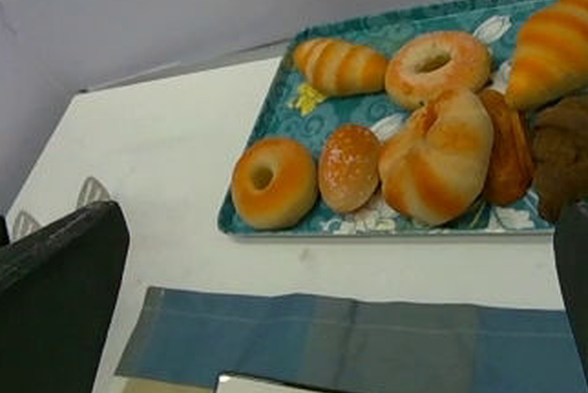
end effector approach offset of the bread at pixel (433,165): 23.7 cm
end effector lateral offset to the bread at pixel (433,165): 7.0 cm to the right
